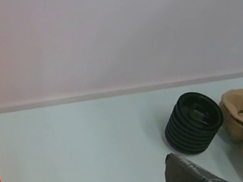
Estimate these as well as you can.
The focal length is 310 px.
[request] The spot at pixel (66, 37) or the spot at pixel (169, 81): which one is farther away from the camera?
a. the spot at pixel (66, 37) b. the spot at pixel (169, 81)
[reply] b. the spot at pixel (169, 81)
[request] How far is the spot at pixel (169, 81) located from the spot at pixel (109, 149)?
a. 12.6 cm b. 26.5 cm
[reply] b. 26.5 cm
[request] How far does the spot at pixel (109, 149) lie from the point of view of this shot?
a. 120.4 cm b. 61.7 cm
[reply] b. 61.7 cm
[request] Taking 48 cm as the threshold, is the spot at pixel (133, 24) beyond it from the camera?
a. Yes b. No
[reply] a. Yes
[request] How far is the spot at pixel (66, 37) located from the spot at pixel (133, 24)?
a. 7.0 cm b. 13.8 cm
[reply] b. 13.8 cm
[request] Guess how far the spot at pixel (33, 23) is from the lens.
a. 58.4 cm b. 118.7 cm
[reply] a. 58.4 cm
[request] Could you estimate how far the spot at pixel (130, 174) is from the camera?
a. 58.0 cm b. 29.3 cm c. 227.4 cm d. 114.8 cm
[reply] a. 58.0 cm
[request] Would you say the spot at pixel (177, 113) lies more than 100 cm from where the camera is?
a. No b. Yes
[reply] a. No
